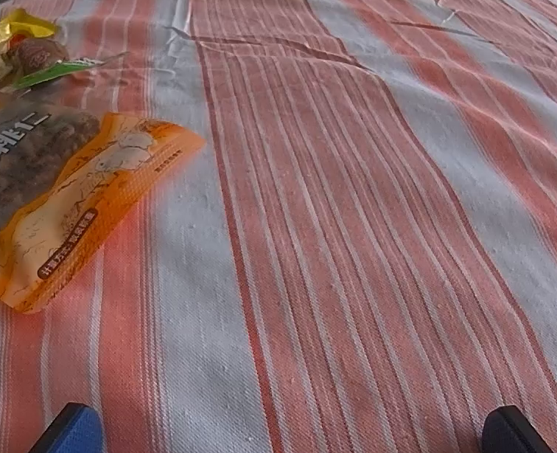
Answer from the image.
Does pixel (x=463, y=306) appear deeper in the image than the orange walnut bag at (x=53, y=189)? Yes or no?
no

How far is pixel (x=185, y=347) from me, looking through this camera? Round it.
about 13 cm

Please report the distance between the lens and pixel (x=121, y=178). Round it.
about 18 cm

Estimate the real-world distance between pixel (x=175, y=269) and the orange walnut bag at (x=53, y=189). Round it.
about 7 cm

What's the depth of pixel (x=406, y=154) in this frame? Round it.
about 19 cm

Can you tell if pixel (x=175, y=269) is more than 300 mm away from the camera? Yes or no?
no

